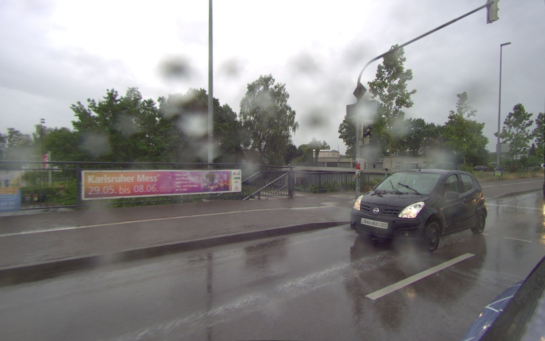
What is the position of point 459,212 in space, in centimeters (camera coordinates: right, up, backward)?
(371, -85, -548)

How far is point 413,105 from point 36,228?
1816cm

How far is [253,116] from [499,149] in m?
29.5

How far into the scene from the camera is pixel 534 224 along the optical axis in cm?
725

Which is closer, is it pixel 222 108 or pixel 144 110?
pixel 144 110

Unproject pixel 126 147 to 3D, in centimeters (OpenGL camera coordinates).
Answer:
(-1523, 203, -3023)

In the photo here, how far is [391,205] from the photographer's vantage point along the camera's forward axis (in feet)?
17.4

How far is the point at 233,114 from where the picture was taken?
4257 centimetres

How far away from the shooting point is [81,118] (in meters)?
31.2

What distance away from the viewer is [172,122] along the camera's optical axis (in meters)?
35.9

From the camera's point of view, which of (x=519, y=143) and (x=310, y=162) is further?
(x=310, y=162)

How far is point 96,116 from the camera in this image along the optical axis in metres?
31.2

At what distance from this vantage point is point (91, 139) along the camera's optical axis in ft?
104

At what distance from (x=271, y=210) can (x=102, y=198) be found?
15.7 ft

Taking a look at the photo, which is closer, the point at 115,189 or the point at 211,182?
the point at 115,189

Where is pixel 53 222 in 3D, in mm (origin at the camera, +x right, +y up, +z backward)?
(-4697, -1165, -6157)

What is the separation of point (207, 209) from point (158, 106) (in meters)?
33.2

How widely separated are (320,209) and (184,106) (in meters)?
31.0

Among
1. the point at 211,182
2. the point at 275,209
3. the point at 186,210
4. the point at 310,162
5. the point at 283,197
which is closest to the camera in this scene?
the point at 186,210

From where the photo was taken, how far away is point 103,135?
3111cm

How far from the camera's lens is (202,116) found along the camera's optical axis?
1422 inches

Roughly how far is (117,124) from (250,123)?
59.9ft

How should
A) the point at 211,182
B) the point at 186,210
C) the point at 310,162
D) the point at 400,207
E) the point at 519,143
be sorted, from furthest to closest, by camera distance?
1. the point at 310,162
2. the point at 519,143
3. the point at 211,182
4. the point at 186,210
5. the point at 400,207
